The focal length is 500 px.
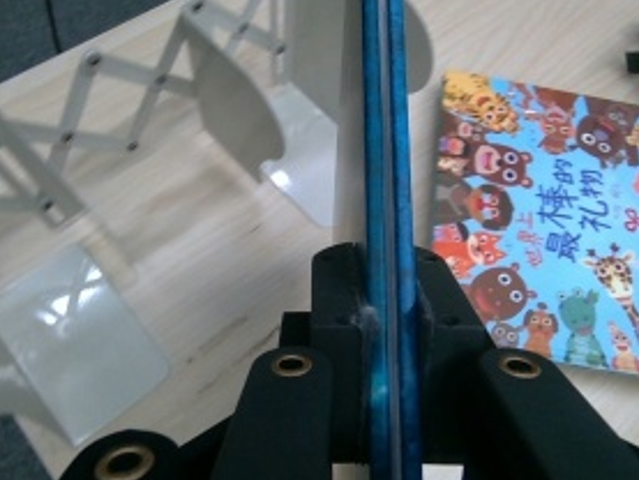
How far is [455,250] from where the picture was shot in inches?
15.90

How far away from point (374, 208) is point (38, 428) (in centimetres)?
36.6

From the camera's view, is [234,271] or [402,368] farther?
[234,271]

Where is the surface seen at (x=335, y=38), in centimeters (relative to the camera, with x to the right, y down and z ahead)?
(1.3, -15.7, 39.3)

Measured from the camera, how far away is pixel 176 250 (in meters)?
0.417

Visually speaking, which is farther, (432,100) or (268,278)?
(432,100)

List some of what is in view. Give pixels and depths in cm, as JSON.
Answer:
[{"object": "white expanding book rack", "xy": [72, 206], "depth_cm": 36.6}]

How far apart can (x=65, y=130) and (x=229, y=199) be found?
14.3 cm

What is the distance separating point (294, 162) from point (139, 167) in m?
0.136

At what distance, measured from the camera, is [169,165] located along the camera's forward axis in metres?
0.448

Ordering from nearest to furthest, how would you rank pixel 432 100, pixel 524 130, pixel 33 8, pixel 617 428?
pixel 617 428 → pixel 524 130 → pixel 432 100 → pixel 33 8

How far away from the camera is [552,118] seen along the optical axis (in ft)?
1.534

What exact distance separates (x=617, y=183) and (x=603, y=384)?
177 mm

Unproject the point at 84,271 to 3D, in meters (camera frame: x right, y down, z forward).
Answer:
(-0.188, 0.025, 0.403)

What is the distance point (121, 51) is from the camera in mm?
493

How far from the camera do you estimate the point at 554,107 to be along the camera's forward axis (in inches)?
18.62

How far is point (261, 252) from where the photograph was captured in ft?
1.387

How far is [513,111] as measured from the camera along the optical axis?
1.535 feet
